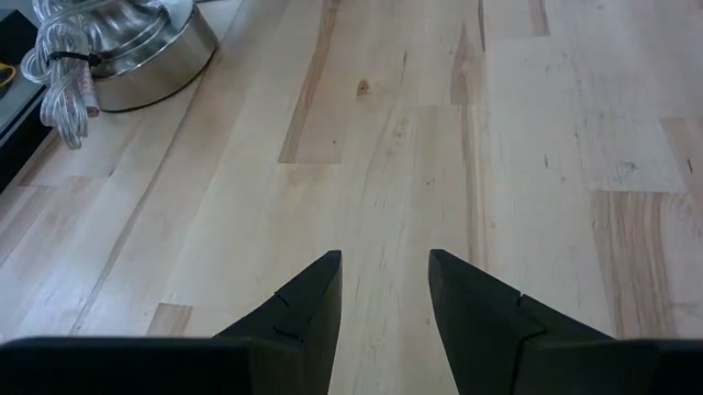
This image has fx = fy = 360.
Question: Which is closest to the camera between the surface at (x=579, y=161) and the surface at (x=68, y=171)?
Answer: the surface at (x=579, y=161)

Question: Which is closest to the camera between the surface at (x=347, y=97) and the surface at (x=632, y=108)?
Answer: the surface at (x=632, y=108)

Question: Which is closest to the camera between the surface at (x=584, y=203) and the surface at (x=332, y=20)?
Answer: the surface at (x=584, y=203)

